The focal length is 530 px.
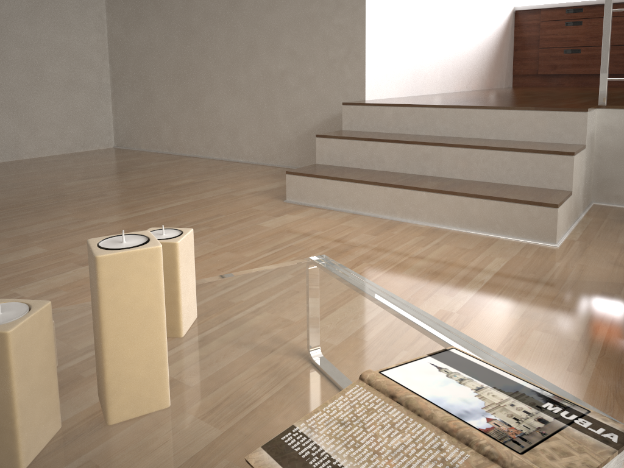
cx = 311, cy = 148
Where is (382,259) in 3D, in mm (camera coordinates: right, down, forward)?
(232, 364, 1757)

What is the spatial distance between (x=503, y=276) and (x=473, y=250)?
0.24 metres

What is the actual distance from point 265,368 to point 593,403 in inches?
27.3

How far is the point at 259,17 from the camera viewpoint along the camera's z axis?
11.5 feet

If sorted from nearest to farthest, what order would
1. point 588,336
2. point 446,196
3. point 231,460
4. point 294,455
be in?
point 294,455 → point 231,460 → point 588,336 → point 446,196

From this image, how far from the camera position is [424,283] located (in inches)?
61.2

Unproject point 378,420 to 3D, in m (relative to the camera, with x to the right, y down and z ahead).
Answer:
(0.06, 0.24, 0.48)

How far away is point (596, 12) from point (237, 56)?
11.4ft

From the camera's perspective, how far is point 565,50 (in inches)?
203

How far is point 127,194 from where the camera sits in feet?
9.11

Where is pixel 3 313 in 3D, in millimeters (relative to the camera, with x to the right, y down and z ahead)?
(-290, 155, 503)

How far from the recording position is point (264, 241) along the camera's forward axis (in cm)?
197

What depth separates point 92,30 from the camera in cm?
437

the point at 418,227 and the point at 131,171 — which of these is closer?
the point at 418,227

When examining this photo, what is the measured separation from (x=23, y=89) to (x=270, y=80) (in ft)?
6.32

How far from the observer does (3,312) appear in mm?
504

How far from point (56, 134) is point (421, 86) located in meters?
2.82

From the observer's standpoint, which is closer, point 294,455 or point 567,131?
point 294,455

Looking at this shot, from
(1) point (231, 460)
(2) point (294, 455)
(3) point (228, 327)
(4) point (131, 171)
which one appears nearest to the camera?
(2) point (294, 455)

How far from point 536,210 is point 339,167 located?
3.24ft

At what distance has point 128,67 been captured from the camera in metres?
4.37

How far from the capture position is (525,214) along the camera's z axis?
1911mm

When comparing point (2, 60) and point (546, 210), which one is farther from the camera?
point (2, 60)
